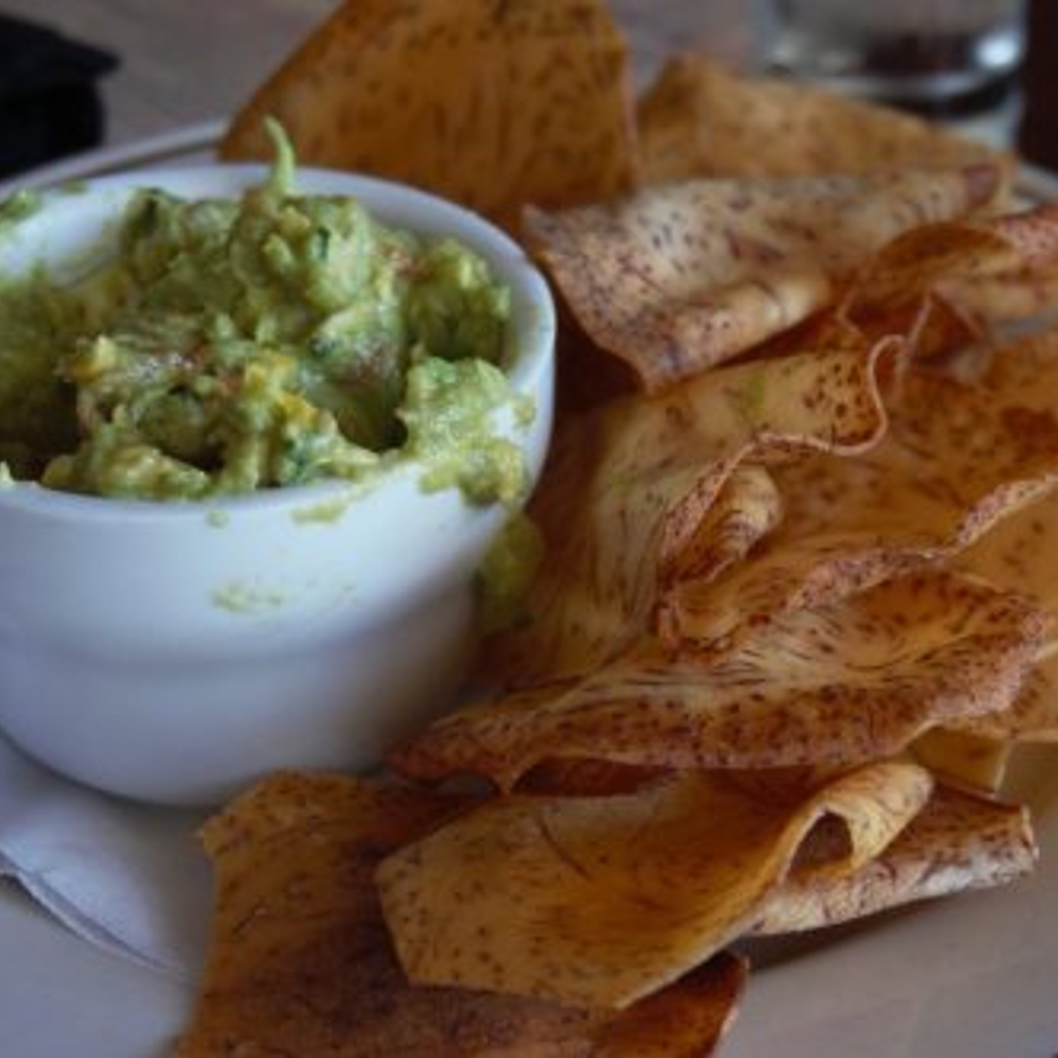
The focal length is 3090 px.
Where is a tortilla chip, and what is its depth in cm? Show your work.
Position in the image: (766, 693)
Opposite edges: (390, 756), (1040, 635)
Span in pixels = √((1040 − 390)² + (756 − 635)²) = 661 px
Physical span ≈ 8.3 cm
Depth = focal length × physical span / span in pixels = 3090 × 8.3 / 661 = 38.8 cm
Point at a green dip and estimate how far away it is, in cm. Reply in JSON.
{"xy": [227, 358], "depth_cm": 40.1}
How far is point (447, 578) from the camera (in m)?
0.419
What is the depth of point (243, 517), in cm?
39.0
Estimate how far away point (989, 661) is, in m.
0.382
